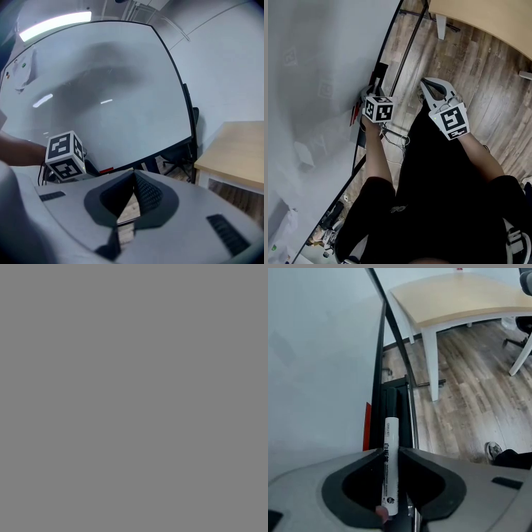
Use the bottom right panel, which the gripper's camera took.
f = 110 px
Which has the larger depth value, point column 428, row 338 or the white whiteboard marker at column 391, row 458?
Answer: point column 428, row 338
Is the black tray at column 396, row 404 farther from the camera than point column 426, row 323? Return a boolean.
Answer: false
distance camera point column 346, row 423
Measure in centimeters. Roughly is fine.
Answer: 8
